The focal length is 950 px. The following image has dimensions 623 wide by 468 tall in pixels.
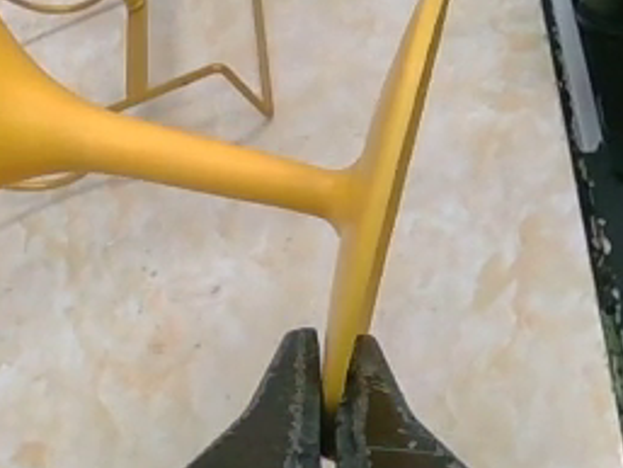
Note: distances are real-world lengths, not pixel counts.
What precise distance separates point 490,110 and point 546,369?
13.9 cm

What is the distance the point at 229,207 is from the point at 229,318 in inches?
2.59

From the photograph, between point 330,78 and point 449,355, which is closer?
point 449,355

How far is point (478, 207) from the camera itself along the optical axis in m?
0.435

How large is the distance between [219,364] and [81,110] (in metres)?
0.317

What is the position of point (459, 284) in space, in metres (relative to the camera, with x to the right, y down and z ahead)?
(0.066, 0.023, 0.419)

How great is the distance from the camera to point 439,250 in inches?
16.99

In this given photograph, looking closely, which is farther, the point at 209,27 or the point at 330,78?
the point at 209,27

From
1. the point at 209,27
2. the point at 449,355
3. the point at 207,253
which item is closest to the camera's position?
the point at 449,355

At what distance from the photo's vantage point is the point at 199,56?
1.850 feet

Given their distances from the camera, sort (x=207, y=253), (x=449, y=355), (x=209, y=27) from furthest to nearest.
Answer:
1. (x=209, y=27)
2. (x=207, y=253)
3. (x=449, y=355)

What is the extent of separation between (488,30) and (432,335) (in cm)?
17.2

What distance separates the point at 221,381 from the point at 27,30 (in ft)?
1.076

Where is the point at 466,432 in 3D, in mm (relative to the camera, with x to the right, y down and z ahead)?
(63, 81, 383)

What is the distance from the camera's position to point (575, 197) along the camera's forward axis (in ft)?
1.371

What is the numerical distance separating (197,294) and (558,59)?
212 mm

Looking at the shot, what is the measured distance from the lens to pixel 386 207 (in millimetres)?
128

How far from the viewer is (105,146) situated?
0.137 meters

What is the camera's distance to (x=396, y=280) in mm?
432

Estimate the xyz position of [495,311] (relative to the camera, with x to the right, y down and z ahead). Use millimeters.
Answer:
(79, 33, 405)

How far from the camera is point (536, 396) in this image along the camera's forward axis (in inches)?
14.91

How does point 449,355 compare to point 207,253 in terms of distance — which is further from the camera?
point 207,253

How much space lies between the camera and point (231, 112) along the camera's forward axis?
1.737 feet
